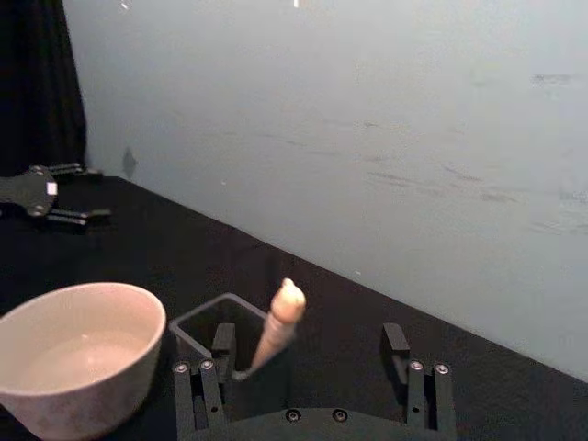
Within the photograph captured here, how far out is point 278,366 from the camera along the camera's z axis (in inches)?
8.40

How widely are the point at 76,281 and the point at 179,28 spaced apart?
17.55 inches

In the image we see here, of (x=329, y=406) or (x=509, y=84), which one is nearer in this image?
(x=329, y=406)

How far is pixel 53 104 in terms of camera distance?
2.892 feet

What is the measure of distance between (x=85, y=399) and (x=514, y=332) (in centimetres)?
42.5

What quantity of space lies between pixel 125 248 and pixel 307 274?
0.946 ft

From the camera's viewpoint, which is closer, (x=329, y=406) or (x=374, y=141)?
(x=329, y=406)

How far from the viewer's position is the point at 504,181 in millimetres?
373

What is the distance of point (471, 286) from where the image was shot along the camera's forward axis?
0.424m

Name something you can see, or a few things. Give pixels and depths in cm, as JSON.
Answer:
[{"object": "dark drape", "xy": [37, 83], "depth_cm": 86.5}, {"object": "ice cream cone", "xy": [277, 322], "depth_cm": 20.4}, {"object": "holder", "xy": [197, 325], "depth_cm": 23.5}, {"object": "cup", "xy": [139, 359], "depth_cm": 26.2}]

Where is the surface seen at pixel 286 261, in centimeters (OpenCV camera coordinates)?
(-0.9, 6.2, 55.5)

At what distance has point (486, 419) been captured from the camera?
318 mm

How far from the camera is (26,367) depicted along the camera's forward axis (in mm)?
296

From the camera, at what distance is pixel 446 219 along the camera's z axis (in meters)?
0.423

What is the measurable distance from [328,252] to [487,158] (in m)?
0.253

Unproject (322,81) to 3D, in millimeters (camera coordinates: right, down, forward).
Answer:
(40, -184, 475)

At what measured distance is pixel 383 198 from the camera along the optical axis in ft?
1.530
